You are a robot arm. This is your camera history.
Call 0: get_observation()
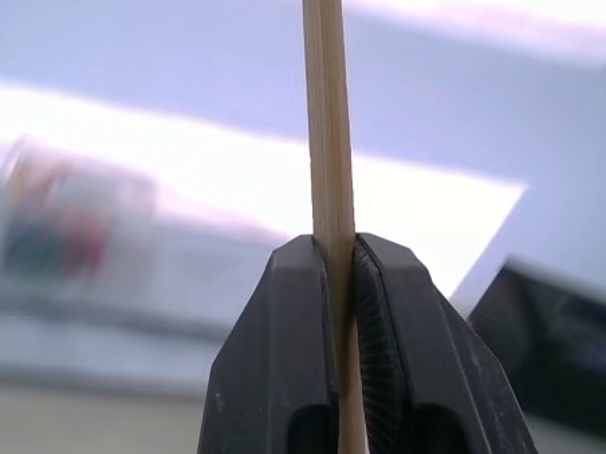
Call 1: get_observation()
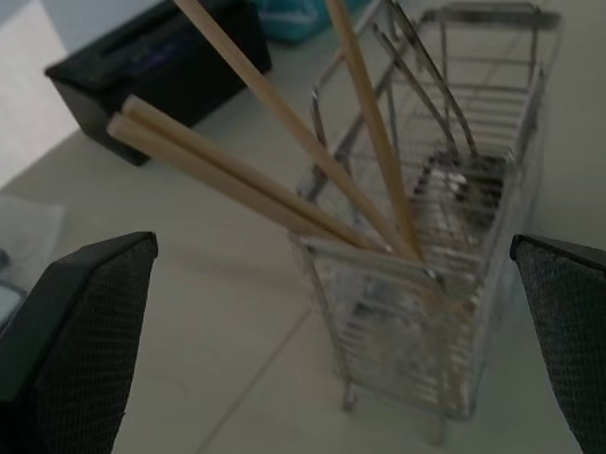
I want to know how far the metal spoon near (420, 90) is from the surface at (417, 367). 15 cm.
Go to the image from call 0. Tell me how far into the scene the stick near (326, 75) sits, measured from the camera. 10 cm.
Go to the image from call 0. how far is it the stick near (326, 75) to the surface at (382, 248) 3 cm.
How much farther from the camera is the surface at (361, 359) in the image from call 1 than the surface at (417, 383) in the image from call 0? 21 cm.
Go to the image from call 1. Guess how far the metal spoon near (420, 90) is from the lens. 29 cm.
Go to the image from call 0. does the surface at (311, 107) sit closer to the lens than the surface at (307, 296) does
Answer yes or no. No.
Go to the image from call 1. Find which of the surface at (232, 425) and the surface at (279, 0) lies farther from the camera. The surface at (279, 0).
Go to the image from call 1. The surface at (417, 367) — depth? 26 cm.
